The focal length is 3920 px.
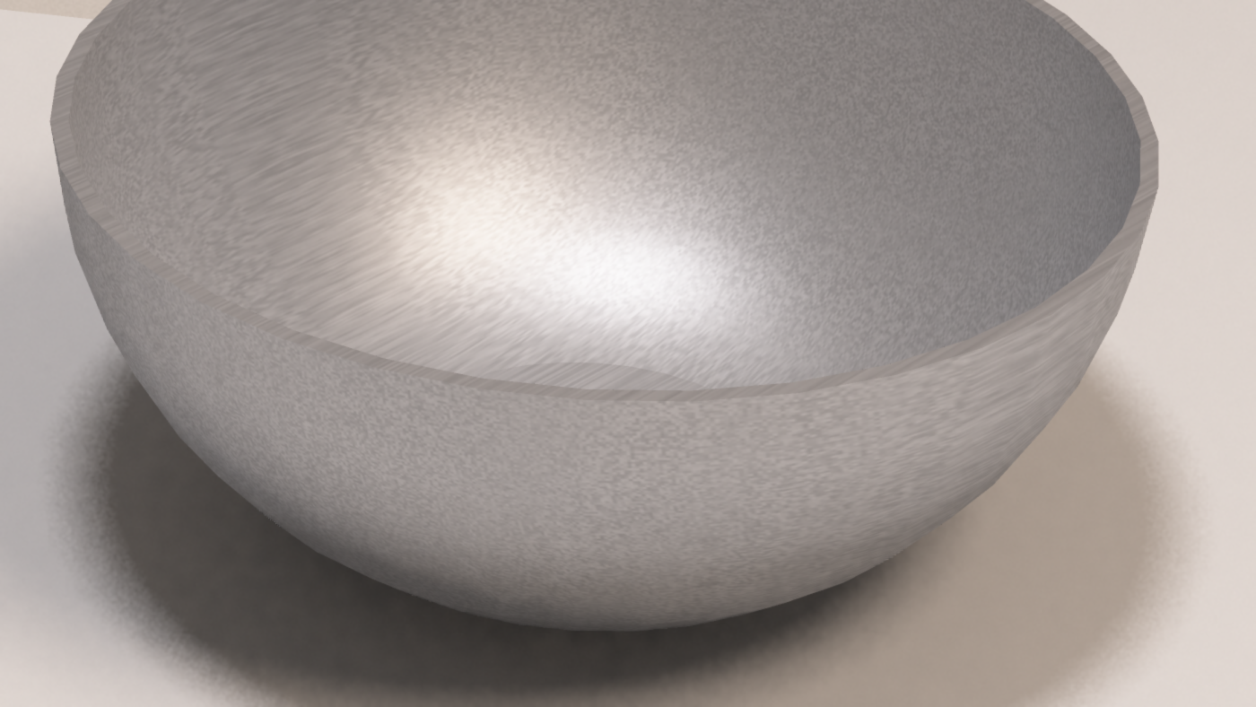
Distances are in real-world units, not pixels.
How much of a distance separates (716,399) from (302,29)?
0.170m

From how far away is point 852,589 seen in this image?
663 millimetres

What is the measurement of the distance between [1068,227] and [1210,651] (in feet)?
0.255

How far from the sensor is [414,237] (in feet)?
2.363

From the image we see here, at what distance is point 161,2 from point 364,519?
0.411 ft

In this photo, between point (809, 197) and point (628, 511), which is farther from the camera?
point (809, 197)

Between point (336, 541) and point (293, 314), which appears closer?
point (336, 541)

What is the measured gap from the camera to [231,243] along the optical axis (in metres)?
0.695

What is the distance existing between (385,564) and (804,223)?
0.464 ft

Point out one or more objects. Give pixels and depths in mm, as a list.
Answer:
- bowl [604,271]: 726 mm

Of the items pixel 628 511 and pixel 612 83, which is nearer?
pixel 628 511

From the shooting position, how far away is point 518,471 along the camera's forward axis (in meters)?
0.578

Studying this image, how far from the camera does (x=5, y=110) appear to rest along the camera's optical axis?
2.605 feet

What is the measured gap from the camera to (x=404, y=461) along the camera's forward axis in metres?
0.582

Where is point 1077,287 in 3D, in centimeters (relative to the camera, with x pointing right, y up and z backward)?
(6.9, 1.0, -60.3)

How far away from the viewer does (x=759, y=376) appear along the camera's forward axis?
709 mm

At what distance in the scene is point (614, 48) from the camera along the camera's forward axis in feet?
2.398

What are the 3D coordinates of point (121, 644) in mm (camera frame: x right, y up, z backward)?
(-83, -47, -639)
